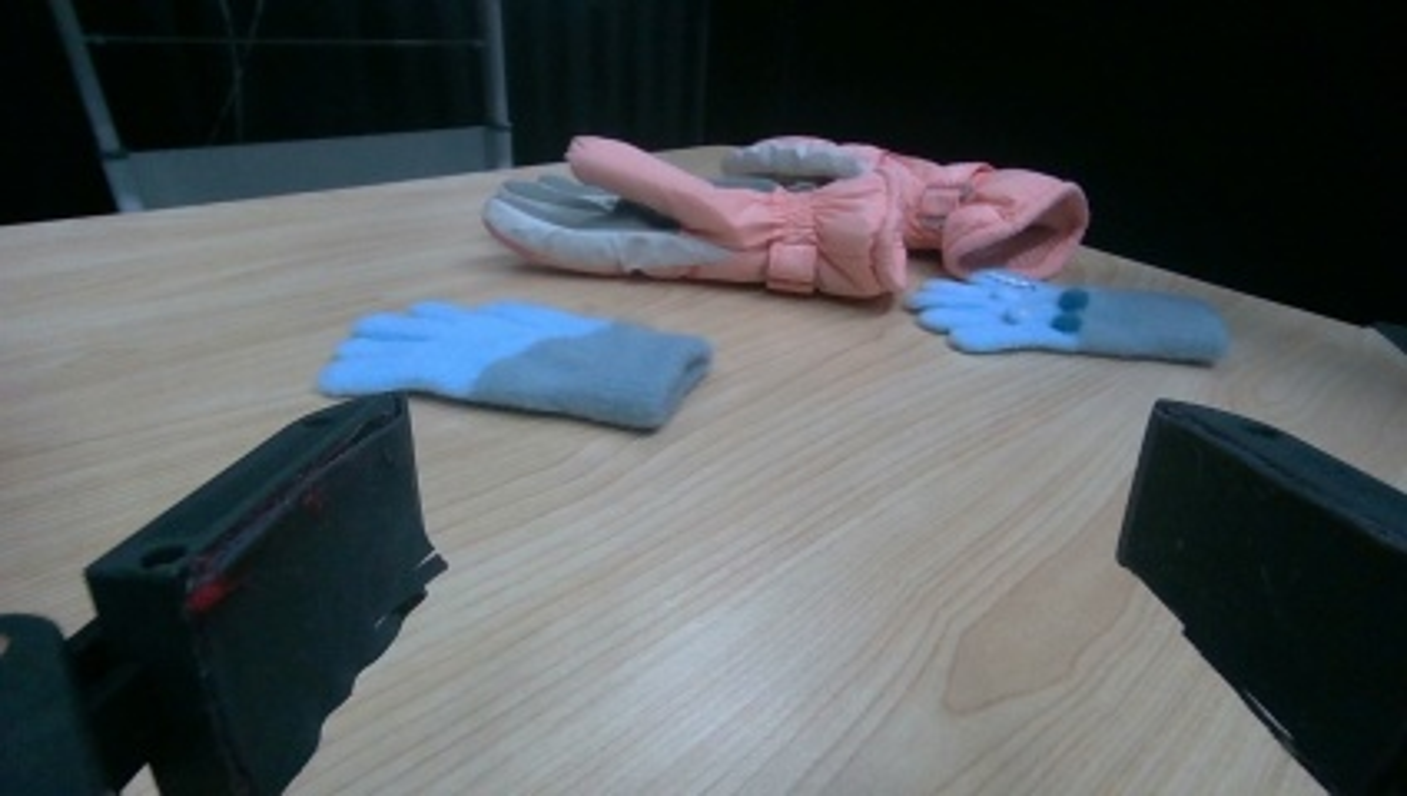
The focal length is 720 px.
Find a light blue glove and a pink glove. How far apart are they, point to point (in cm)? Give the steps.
Light blue glove: pixel (1000, 313), depth ≈ 33.1 cm
Pink glove: pixel (1000, 217), depth ≈ 36.4 cm
Gap across the image ≈ 5.4 cm
Depth gap = 36.4 − 33.1 = 3.3 cm
Distance = √(gap across the image² + depth gap²) = √(5.4² + 3.3²) = 6.3 cm
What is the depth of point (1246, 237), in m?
0.492
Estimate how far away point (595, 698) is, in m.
0.152
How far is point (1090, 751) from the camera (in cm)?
14.8
